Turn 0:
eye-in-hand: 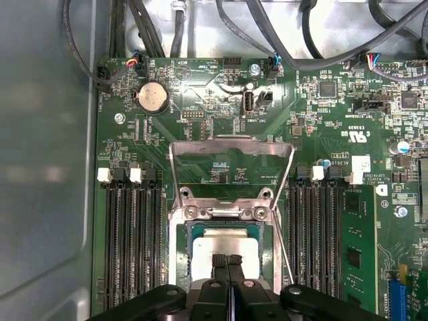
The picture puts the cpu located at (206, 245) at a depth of 16.8 centimetres.
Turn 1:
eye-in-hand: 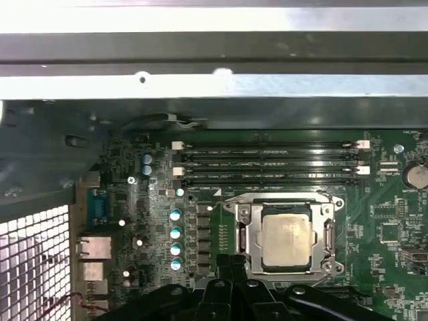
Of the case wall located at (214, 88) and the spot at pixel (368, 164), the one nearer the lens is the case wall located at (214, 88).
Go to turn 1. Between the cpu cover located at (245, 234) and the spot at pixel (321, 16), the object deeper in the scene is the cpu cover located at (245, 234).
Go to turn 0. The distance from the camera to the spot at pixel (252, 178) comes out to 18.3 centimetres.
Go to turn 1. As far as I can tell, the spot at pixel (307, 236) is 21.7 centimetres from the camera.
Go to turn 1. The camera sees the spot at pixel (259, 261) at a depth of 21.8 centimetres.
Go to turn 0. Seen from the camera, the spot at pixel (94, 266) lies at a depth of 17.9 centimetres.
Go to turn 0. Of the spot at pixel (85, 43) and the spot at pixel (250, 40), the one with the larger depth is the spot at pixel (85, 43).
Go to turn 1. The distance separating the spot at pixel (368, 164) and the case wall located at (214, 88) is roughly 18.4 centimetres.
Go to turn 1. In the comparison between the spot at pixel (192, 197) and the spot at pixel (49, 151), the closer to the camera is the spot at pixel (49, 151).
